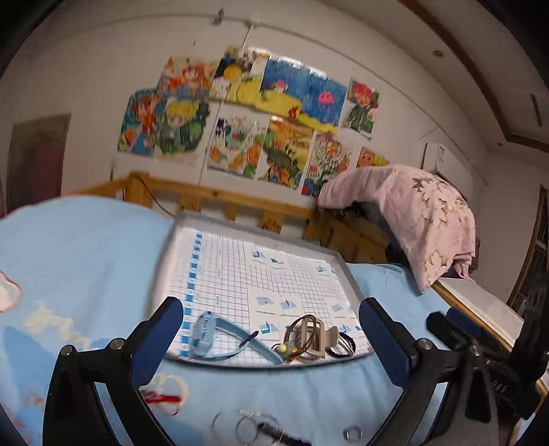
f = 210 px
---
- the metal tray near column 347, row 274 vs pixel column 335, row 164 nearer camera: the metal tray near column 347, row 274
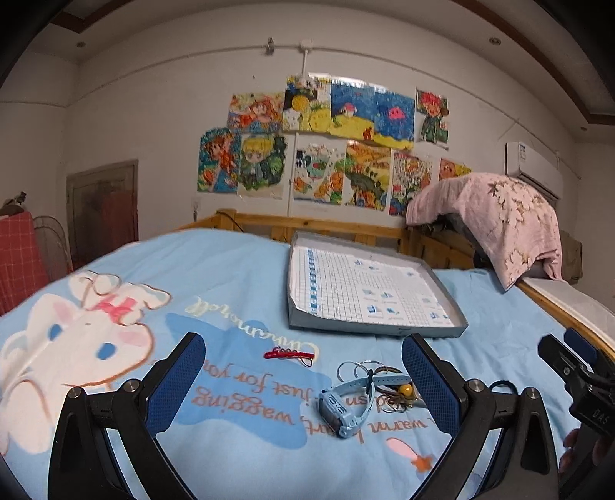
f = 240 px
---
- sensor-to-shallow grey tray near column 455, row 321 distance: 16.2 in
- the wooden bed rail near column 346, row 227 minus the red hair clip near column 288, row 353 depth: 38.2 in
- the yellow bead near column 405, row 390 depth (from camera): 9.3 in
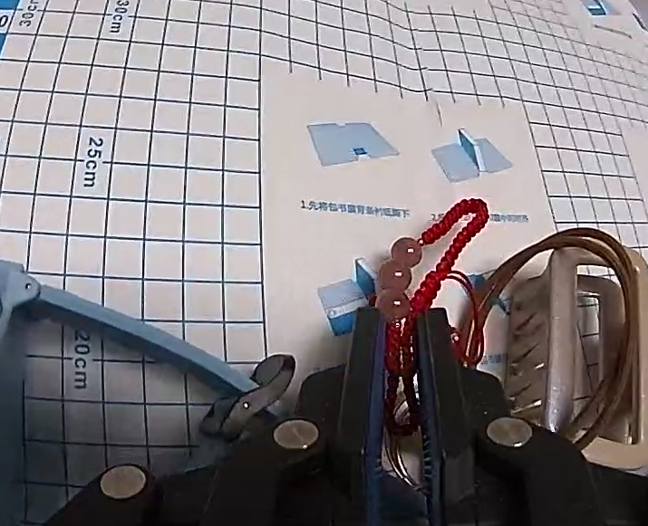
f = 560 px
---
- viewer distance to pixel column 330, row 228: 5.7 in
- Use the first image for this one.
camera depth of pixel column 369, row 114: 42.5 in
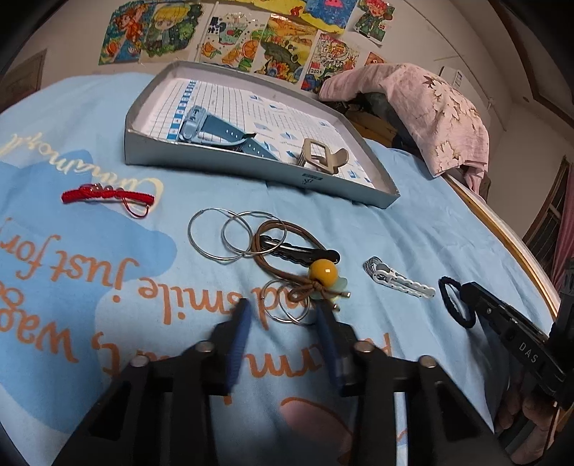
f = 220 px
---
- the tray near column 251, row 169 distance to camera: 7.4 in
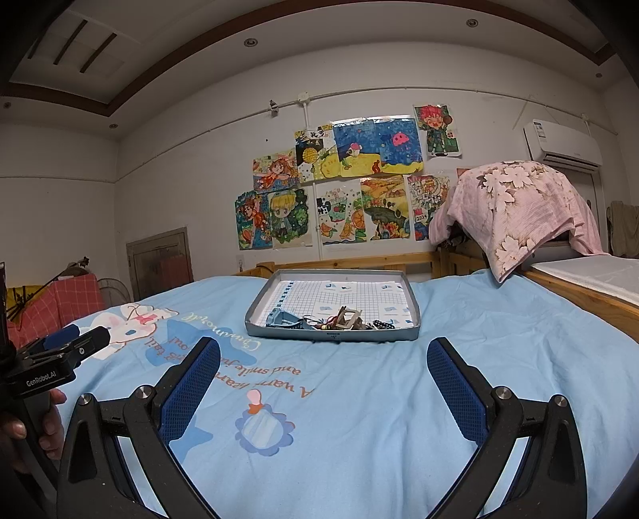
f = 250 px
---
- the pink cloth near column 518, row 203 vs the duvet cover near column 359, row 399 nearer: the duvet cover
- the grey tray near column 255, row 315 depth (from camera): 20.9 in
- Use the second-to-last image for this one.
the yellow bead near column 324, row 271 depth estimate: 4.8 in
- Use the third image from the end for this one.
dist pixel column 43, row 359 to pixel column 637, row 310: 5.7 in
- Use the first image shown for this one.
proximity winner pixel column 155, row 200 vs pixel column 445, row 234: pixel column 445, row 234
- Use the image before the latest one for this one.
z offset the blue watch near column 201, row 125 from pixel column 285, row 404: 3.3 in
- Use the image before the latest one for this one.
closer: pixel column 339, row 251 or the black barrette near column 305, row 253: the black barrette near column 305, row 253
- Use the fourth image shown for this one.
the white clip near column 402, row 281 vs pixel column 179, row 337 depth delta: 2.9 in
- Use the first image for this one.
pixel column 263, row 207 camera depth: 44.5 in
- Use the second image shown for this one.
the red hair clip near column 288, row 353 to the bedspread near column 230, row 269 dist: 7.4 in
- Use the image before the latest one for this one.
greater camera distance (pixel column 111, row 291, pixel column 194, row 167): pixel column 194, row 167
